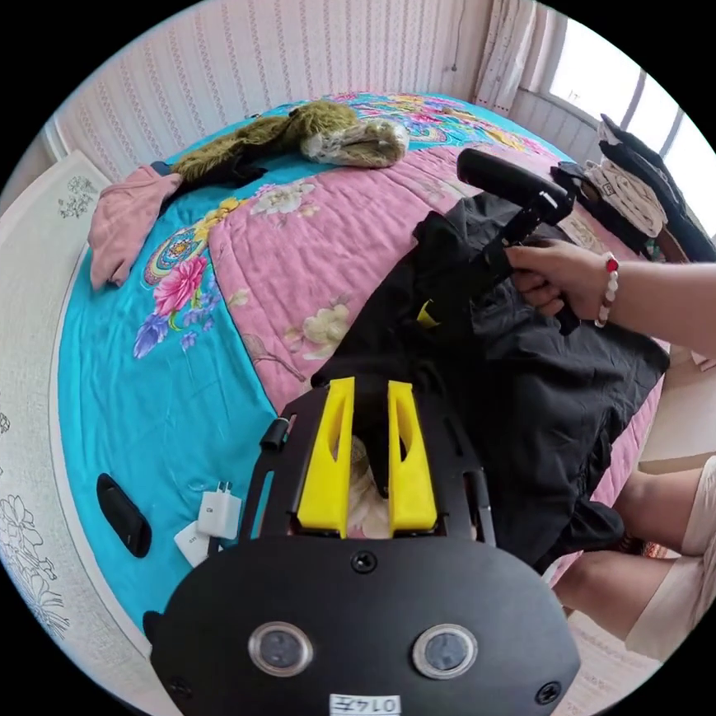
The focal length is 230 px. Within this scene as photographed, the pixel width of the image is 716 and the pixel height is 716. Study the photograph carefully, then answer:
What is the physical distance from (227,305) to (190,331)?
63 mm

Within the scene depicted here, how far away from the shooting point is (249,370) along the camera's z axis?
239 millimetres

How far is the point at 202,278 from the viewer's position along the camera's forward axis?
0.30m

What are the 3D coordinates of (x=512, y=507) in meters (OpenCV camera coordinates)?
(0.135, 0.129, 0.146)

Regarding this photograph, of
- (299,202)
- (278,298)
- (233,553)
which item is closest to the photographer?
(233,553)

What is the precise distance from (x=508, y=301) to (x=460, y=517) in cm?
27.9

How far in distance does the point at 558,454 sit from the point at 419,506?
0.21 metres

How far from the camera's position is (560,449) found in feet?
0.53

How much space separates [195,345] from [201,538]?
0.741 ft

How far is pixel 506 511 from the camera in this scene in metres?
0.15

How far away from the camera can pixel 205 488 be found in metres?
0.20

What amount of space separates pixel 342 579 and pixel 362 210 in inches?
15.75

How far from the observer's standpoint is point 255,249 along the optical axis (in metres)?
0.30

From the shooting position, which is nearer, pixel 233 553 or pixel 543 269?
pixel 233 553

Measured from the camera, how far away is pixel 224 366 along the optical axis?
0.805 feet

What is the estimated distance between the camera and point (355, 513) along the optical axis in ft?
0.57

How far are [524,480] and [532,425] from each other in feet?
0.17

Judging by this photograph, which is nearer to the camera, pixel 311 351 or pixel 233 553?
pixel 233 553

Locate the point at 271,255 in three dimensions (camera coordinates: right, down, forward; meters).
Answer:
(-0.121, -0.145, 0.296)

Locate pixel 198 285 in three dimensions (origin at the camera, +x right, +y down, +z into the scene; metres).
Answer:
(-0.240, -0.114, 0.297)

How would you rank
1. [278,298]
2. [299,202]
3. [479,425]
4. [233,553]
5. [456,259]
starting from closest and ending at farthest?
[233,553]
[479,425]
[456,259]
[278,298]
[299,202]

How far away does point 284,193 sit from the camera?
0.36 m

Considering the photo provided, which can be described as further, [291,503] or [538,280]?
[538,280]
